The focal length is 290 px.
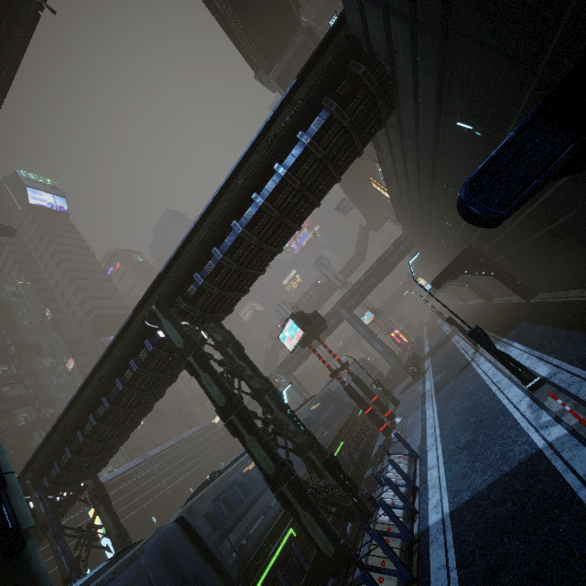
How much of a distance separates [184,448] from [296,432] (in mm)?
34718

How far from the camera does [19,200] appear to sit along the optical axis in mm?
70250

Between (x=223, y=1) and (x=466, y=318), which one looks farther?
(x=466, y=318)

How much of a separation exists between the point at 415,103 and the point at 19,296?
71389mm

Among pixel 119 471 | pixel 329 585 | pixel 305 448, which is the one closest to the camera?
pixel 329 585

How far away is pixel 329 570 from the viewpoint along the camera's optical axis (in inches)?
369

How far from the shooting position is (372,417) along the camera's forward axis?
17.5 meters

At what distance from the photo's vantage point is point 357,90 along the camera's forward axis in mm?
9906

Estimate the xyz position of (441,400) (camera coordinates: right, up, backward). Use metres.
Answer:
(8.02, -5.80, -15.80)

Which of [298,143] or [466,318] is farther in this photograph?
[466,318]

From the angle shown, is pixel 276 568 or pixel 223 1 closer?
pixel 276 568

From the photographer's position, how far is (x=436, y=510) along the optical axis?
323 inches

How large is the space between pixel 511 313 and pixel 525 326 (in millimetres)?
4896

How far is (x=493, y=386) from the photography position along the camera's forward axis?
12023 mm

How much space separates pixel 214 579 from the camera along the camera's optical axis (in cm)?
885

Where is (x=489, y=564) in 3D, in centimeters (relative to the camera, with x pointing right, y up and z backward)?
(371, -513, -553)

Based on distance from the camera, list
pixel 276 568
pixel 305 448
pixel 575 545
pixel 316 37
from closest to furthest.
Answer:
pixel 575 545 → pixel 276 568 → pixel 305 448 → pixel 316 37

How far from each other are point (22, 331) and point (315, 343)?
50.0 metres

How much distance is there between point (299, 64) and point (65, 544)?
3706 centimetres

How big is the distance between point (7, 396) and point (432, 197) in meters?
57.9

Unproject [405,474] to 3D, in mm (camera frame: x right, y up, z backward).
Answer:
(3825, -6198, -9992)

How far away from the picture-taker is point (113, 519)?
56.9 feet

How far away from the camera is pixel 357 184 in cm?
4431
